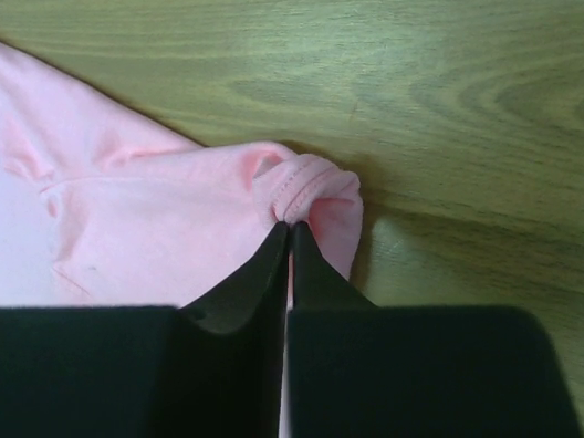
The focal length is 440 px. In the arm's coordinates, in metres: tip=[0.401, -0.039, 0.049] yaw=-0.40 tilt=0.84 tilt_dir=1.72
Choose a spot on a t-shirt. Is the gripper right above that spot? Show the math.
T-shirt: pixel (150, 227)
Spot straight below the gripper: (314, 220)
Offset right in the image ~ -0.110 m
Offset up in the image ~ -0.024 m
Image right, in the arm's axes = (cos(yaw), sin(yaw)) = (cos(-0.40), sin(-0.40)) = (0.921, -0.389)
Image up, in the arm's axes = (-sin(yaw), cos(yaw)) = (0.389, 0.921)
Move = offset right * image right + offset up * image up = -0.110 * (0.921, -0.389) + (-0.024) * (0.389, 0.921) = (-0.111, 0.021) m
New position = tip + move = (0.401, -0.039) + (-0.111, 0.021) = (0.290, -0.018) m
Length of the move = sqrt((-0.111)**2 + 0.021**2) = 0.113 m
Lined up (within 0.02 m)? 0.113 >= 0.02, so no
